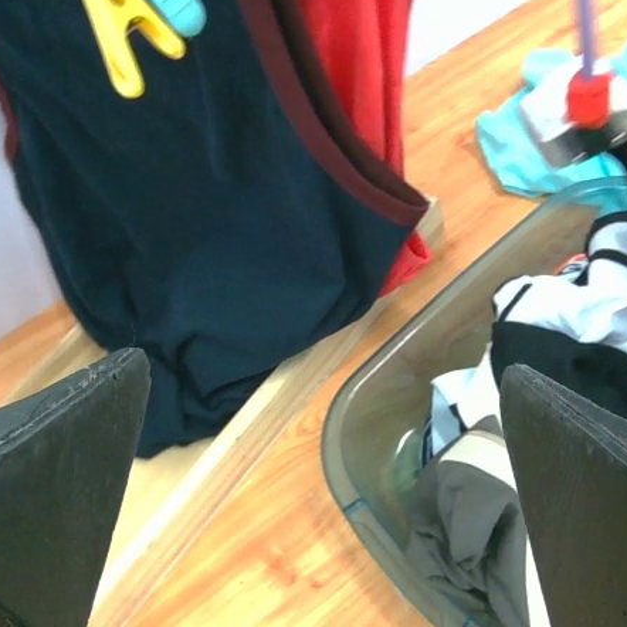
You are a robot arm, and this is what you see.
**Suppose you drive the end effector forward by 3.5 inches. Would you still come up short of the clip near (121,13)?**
yes

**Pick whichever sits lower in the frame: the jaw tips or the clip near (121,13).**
In the frame, the jaw tips appear lower than the clip near (121,13).

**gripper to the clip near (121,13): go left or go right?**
I'd say left.

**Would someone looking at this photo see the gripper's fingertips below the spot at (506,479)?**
No.

